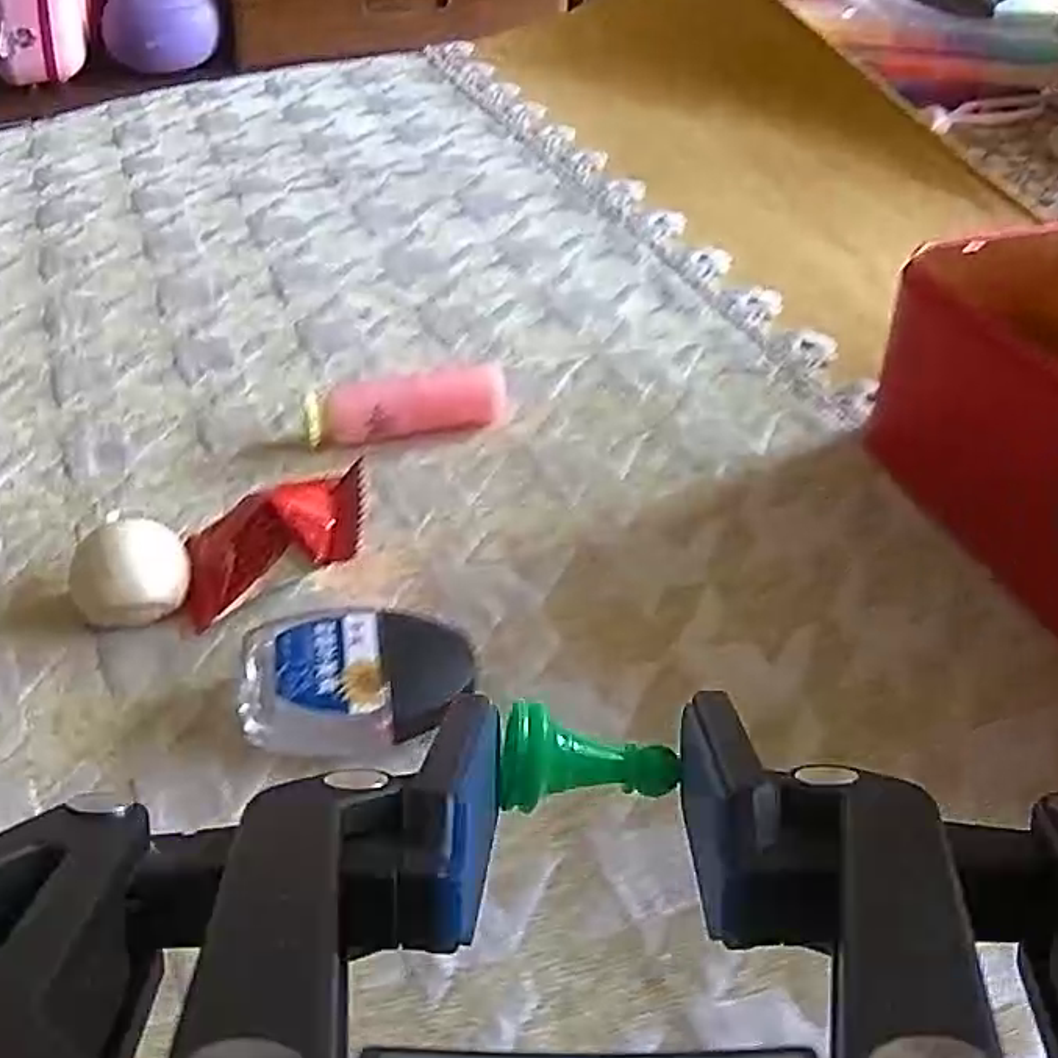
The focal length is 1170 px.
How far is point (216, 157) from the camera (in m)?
0.520
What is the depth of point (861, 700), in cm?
27.1
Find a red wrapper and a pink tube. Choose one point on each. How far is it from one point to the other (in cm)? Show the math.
Red wrapper: pixel (274, 535), depth ≈ 28.2 cm
Pink tube: pixel (403, 405), depth ≈ 34.3 cm
Difference in the image plane ≈ 4.1 cm
Depth difference = 34.3 - 28.2 = 6.1 cm
Distance = √(difference in the image plane² + depth difference²) = √(4.1² + 6.1²) = 7.3 cm
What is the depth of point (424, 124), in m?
0.559
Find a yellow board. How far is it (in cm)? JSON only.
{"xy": [725, 136], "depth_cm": 56.7}
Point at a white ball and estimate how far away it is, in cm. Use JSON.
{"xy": [128, 572], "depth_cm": 26.9}
